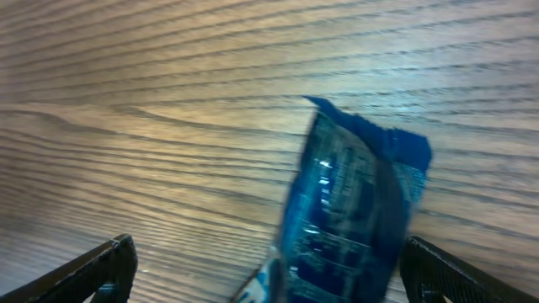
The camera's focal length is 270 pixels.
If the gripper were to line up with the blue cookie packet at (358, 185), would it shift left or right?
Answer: right
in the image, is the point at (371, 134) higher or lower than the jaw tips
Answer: higher
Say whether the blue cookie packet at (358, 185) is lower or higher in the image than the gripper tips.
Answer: higher
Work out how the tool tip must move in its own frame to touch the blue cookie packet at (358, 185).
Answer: right by 0.030 m / up by 0.023 m / forward by 0.006 m
